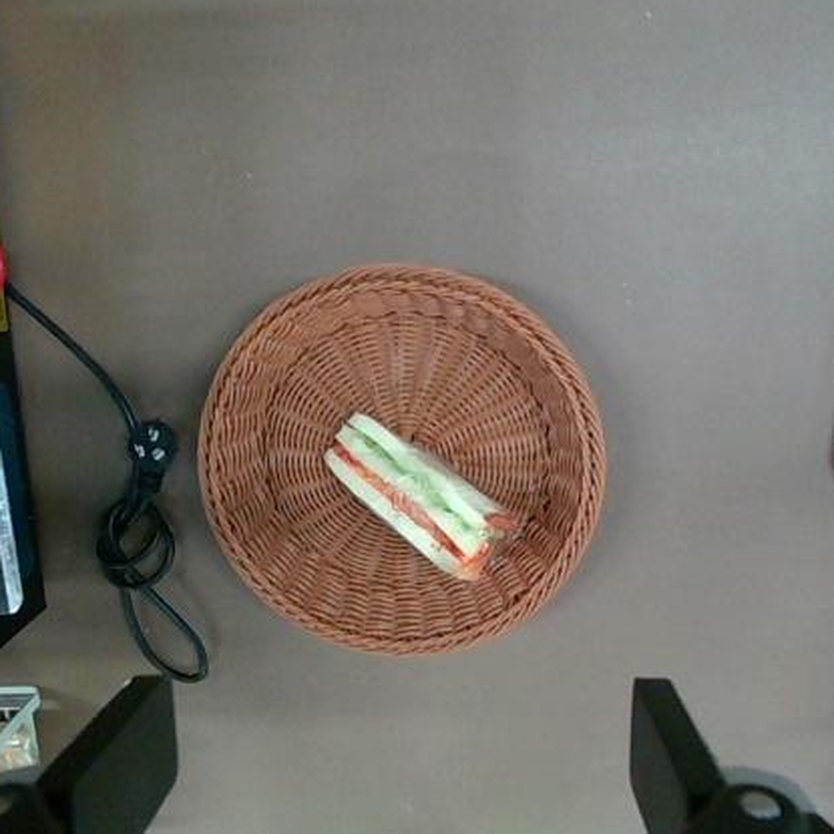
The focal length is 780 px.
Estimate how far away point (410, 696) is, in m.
0.670
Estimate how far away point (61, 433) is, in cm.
61.0
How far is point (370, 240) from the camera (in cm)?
57.3
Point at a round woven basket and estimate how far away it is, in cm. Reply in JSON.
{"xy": [284, 368], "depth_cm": 57.8}
